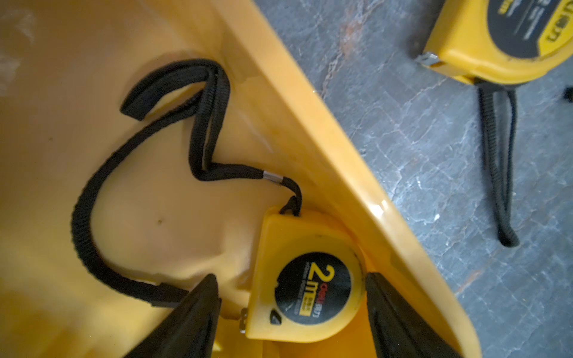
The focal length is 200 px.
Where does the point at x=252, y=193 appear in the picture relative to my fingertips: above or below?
above
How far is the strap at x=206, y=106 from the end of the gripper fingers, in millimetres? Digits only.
87
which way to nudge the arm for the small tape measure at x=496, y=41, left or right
right
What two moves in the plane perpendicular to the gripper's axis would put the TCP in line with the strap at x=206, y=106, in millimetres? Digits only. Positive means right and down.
[-37, -73]
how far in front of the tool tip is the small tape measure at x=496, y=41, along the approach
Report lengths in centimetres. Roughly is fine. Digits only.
4
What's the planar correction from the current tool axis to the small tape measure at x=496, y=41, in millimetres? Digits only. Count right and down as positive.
[90, -97]
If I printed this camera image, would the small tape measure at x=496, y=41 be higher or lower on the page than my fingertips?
higher
